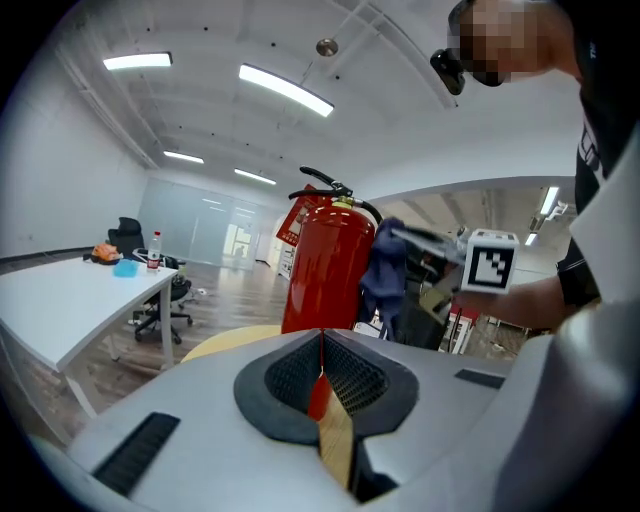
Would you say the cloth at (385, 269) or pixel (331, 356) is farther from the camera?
cloth at (385, 269)
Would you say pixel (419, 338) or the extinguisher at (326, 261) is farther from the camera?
pixel (419, 338)
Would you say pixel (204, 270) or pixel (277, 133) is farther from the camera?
pixel (204, 270)
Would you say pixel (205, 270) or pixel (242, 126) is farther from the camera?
pixel (205, 270)
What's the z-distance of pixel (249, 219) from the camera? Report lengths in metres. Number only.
4.91
